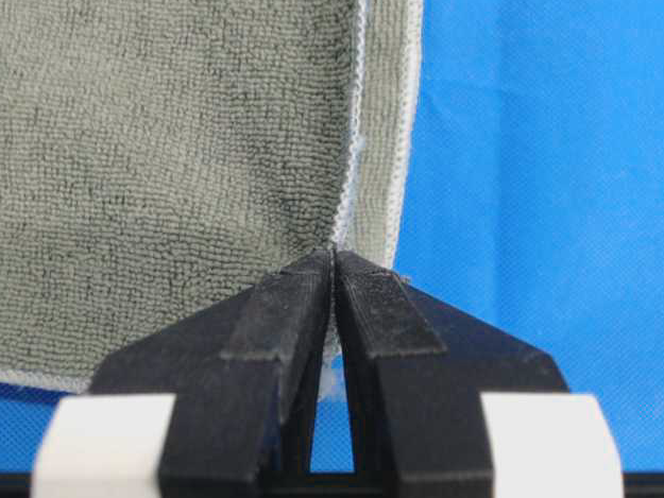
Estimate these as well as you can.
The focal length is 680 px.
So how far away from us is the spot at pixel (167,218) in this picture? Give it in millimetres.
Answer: 193 mm
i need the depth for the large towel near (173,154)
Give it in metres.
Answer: 0.196 m
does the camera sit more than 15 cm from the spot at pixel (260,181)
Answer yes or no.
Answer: yes
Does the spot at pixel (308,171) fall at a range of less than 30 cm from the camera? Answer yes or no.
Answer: yes
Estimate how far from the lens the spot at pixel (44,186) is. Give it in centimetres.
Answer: 19.6 cm
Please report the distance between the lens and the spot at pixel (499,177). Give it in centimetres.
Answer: 21.5 cm
